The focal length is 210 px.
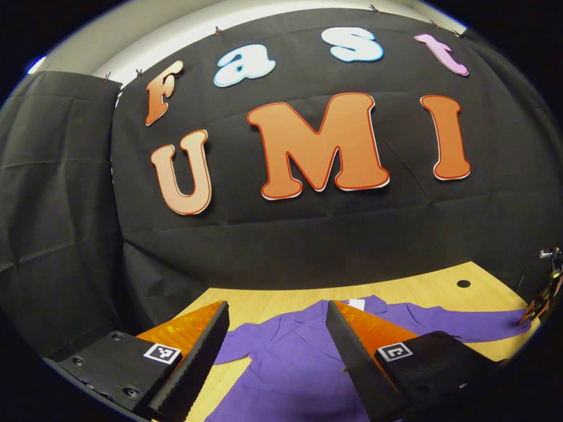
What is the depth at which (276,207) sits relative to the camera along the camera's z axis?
25.49 inches

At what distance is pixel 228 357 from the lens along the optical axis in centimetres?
39.2

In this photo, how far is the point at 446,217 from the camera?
53.2 centimetres

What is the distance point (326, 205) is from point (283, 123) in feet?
1.034

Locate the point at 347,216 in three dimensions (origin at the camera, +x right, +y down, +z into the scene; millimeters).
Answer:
(209, 17, 612)

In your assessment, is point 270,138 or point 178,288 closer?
point 270,138

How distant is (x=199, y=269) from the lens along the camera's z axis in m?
0.811

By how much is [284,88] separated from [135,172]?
2.510 feet

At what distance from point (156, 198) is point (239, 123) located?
516 mm

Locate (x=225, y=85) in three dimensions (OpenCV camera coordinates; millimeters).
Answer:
(-193, -512, 574)

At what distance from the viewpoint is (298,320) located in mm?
545

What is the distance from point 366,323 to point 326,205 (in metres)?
0.527

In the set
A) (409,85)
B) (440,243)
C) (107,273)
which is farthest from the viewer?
(107,273)

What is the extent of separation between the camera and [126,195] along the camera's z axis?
2.611ft

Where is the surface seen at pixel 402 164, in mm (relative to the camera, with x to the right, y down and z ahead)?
(365, -162, 517)

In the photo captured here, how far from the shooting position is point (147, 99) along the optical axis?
0.674m

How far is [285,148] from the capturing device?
573mm

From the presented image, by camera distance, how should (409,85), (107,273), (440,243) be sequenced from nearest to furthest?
(409,85) → (440,243) → (107,273)

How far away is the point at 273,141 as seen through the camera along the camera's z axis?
1.883 ft

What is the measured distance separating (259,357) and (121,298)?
0.825 metres

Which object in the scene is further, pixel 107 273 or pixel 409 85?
pixel 107 273

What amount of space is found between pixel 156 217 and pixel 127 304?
57.7 cm
